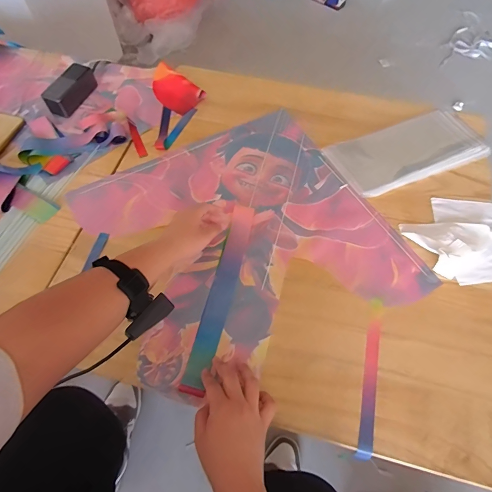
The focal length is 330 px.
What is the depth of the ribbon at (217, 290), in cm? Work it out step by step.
Edge pixels: (247, 206), (189, 394)
Physical span ~ 34.2 cm
Span in the image = sqrt((247 - 189)**2 + (394 - 206)**2) = 197 px
Distance = focal length * physical span / span in the image = 330 * 34.2 / 197 = 57.3 cm
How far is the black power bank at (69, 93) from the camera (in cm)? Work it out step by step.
Edge pixels: (91, 69), (49, 111)
Physical span ~ 14.4 cm
Span in the image = sqrt((91 - 49)**2 + (111 - 69)**2) = 59 px
Distance = focal length * physical span / span in the image = 330 * 14.4 / 59 = 80.5 cm
